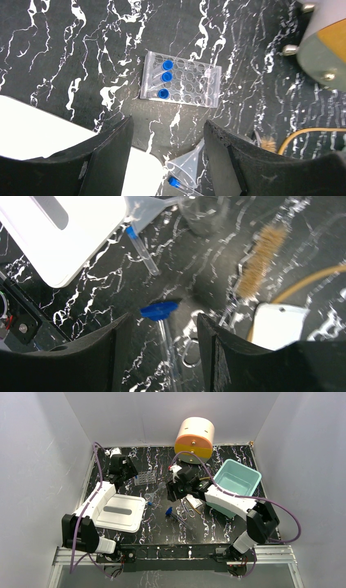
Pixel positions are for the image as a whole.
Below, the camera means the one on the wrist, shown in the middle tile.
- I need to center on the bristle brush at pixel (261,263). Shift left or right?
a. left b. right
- b
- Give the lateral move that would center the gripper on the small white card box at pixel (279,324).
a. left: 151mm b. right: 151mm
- b
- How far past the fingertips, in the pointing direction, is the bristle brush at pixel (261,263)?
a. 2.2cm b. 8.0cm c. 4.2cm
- b
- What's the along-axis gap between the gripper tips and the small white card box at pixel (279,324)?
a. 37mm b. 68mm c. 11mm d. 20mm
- a
